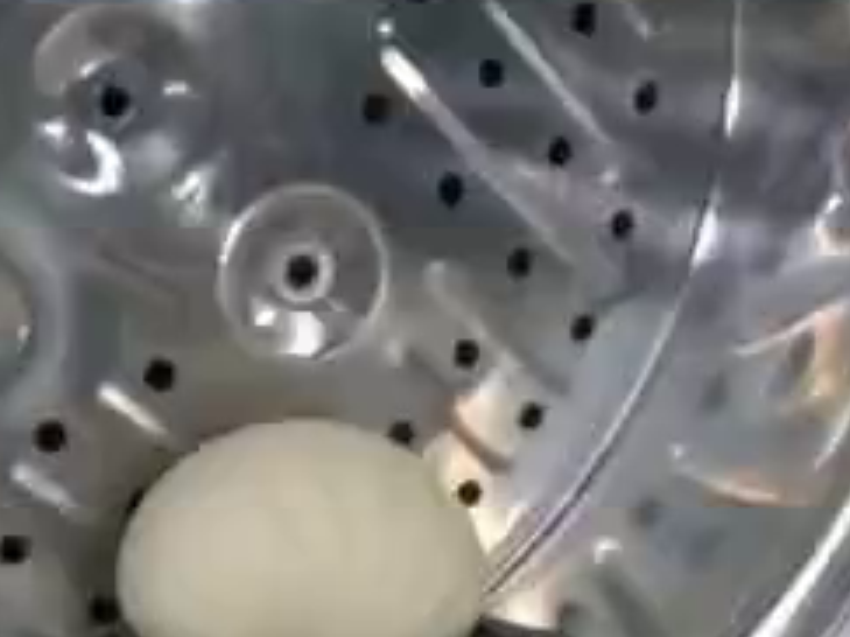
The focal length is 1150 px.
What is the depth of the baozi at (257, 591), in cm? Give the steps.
True span ≈ 6.6 cm
Endpoints: (117, 591), (480, 591)
Span in pixels = 480 - 117 = 363 px
Distance = focal length · true span / span in pixels = 1150 · 6.6 / 363 = 20.9 cm
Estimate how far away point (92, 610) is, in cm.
23.8
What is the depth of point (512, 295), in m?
0.25
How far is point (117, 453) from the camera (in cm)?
22.7
